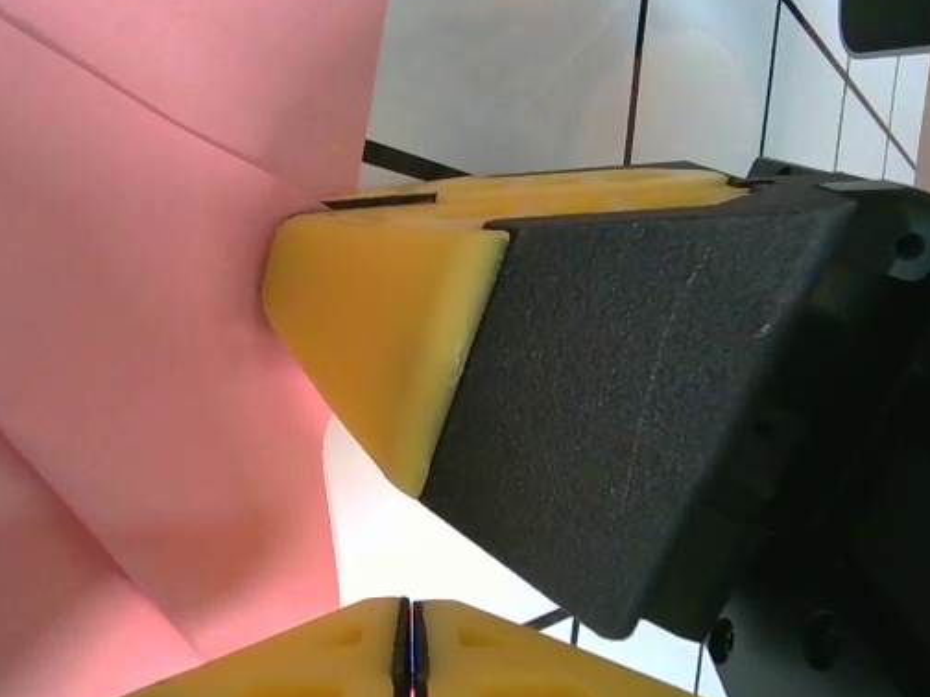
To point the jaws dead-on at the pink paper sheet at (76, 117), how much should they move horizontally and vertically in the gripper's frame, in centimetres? Left by 4.1 cm, up by 6.0 cm
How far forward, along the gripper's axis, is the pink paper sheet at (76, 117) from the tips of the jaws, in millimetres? 24 mm
